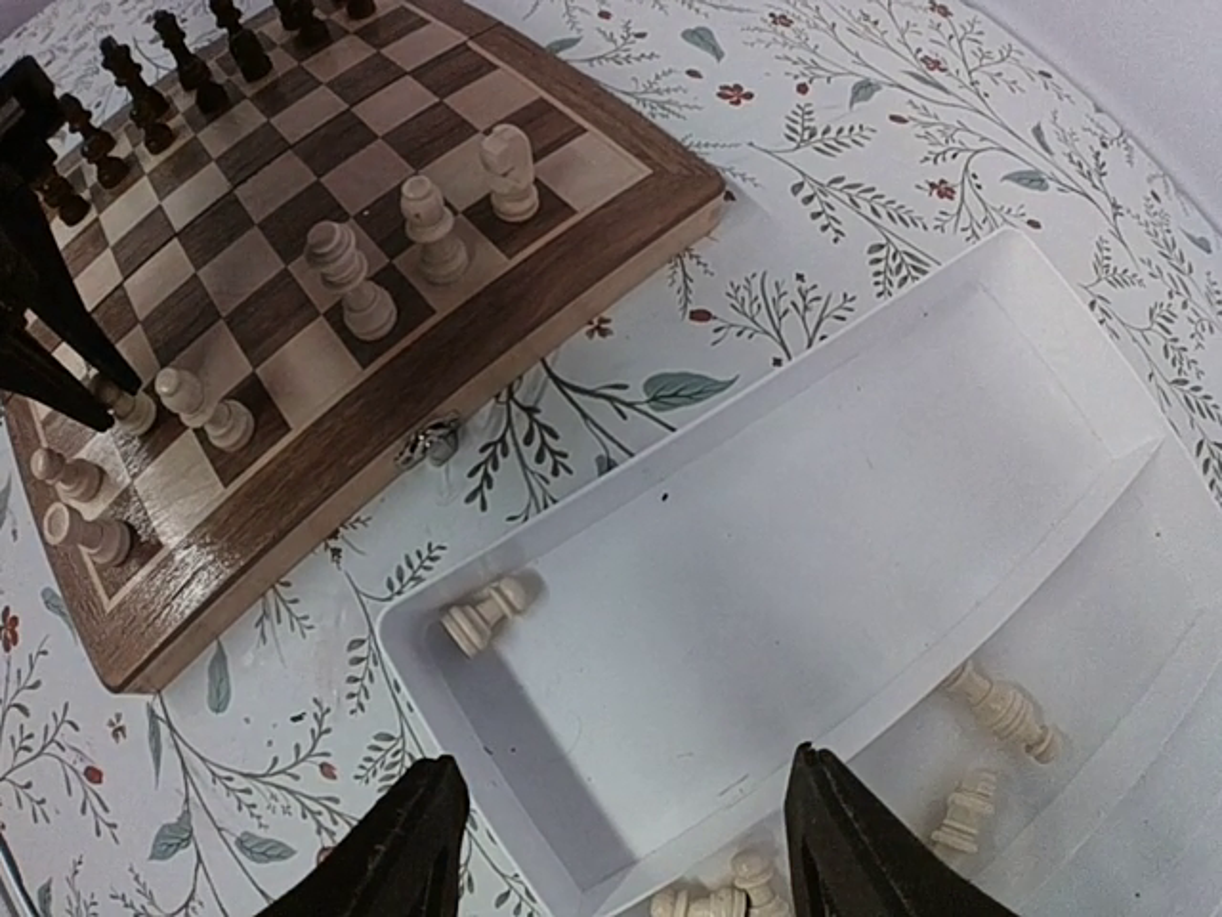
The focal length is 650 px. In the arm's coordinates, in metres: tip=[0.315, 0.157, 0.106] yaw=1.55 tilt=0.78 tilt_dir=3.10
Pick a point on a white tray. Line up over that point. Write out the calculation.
White tray: at (778, 577)
Going straight down, the gripper lands at: (615, 733)
Error right in the image ~ 0.053 m
Error up in the image ~ 0.047 m
Image right, in the arm's axes = (cos(yaw), sin(yaw)) = (cos(1.55), sin(1.55)) = (0.021, 1.000)
Image up, in the arm's axes = (-sin(yaw), cos(yaw)) = (-1.000, 0.021)
Move = error right * image right + error up * image up = 0.053 * (0.021, 1.000) + 0.047 * (-1.000, 0.021) = (-0.046, 0.054) m
Target = tip + move = (0.315, 0.157) + (-0.046, 0.054) = (0.269, 0.211) m
Length of the move = sqrt((-0.046)**2 + 0.054**2) = 0.071 m
Lined up to begin with (within 0.02 m)? 0.071 >= 0.02, so no
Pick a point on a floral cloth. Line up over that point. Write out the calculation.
Floral cloth: at (881, 132)
Going straight down, the gripper lands at: (615, 733)
Error right in the image ~ 0.133 m
Error up in the image ~ 0.251 m
Image right, in the arm's axes = (cos(yaw), sin(yaw)) = (cos(1.55), sin(1.55)) = (0.021, 1.000)
Image up, in the arm's axes = (-sin(yaw), cos(yaw)) = (-1.000, 0.021)
Move = error right * image right + error up * image up = 0.133 * (0.021, 1.000) + 0.251 * (-1.000, 0.021) = (-0.248, 0.138) m
Target = tip + move = (0.315, 0.157) + (-0.248, 0.138) = (0.067, 0.295) m
Length of the move = sqrt((-0.248)**2 + 0.138**2) = 0.284 m
Lined up to begin with (within 0.02 m)? 0.284 >= 0.02, so no
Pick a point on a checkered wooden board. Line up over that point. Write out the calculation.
Checkered wooden board: at (184, 258)
Going straight down, the gripper lands at: (615, 733)
Error right in the image ~ -0.170 m
Error up in the image ~ 0.166 m
Image right, in the arm's axes = (cos(yaw), sin(yaw)) = (cos(1.55), sin(1.55)) = (0.021, 1.000)
Image up, in the arm's axes = (-sin(yaw), cos(yaw)) = (-1.000, 0.021)
Move = error right * image right + error up * image up = -0.170 * (0.021, 1.000) + 0.166 * (-1.000, 0.021) = (-0.170, -0.167) m
Target = tip + move = (0.315, 0.157) + (-0.170, -0.167) = (0.145, -0.010) m
Length of the move = sqrt((-0.170)**2 + (-0.167)**2) = 0.238 m
Lined up to begin with (within 0.02 m)? 0.238 >= 0.02, so no
